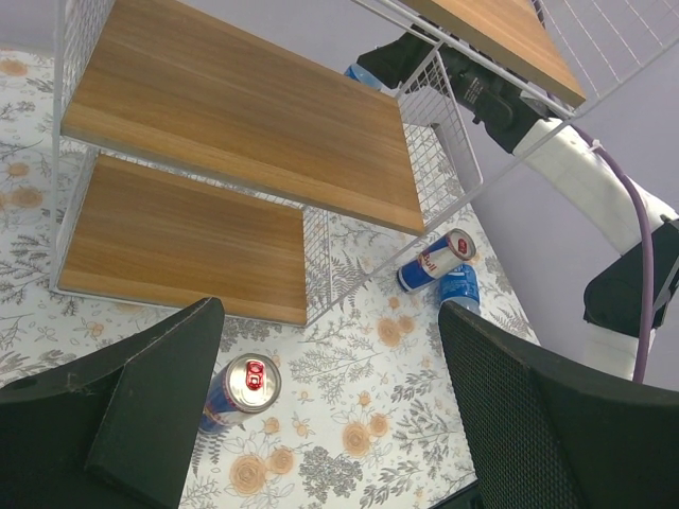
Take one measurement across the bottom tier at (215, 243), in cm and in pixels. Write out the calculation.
Physical size ≈ 28.8 cm
Opposite edges: (76, 221), (303, 257)
Size in pixels = √((303 − 76)² + (257 − 221)²) = 230 px
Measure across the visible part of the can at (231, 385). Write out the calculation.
Physical size ≈ 4.7 cm
Opposite edges: (222, 369), (248, 417)
Size in pixels = √((248 − 222)² + (417 − 369)²) = 55 px
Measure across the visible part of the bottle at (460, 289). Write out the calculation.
Physical size ≈ 6.1 cm
Opposite edges: (440, 291), (478, 288)
Size in pixels = √((478 − 440)² + (291 − 288)²) = 38 px
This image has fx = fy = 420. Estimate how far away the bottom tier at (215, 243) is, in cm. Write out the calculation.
Distance = focal length × physical size / size in pixels = 420 × 28.8 / 230 = 52.6 cm
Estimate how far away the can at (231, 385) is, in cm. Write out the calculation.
Distance = focal length × physical size / size in pixels = 420 × 4.7 / 55 = 35.9 cm
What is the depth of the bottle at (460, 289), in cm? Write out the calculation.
Distance = focal length × physical size / size in pixels = 420 × 6.1 / 38 = 67.4 cm
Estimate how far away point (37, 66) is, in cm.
55.2
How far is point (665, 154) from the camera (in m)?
0.685
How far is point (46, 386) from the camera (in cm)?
7.3
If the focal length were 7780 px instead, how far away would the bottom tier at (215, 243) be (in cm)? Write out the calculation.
Distance = focal length × physical size / size in pixels = 7780 × 28.8 / 230 = 974.2 cm
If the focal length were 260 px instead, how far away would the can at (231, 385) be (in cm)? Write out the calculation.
Distance = focal length × physical size / size in pixels = 260 × 4.7 / 55 = 22.2 cm
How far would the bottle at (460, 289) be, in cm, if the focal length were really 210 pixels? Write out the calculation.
Distance = focal length × physical size / size in pixels = 210 × 6.1 / 38 = 33.7 cm
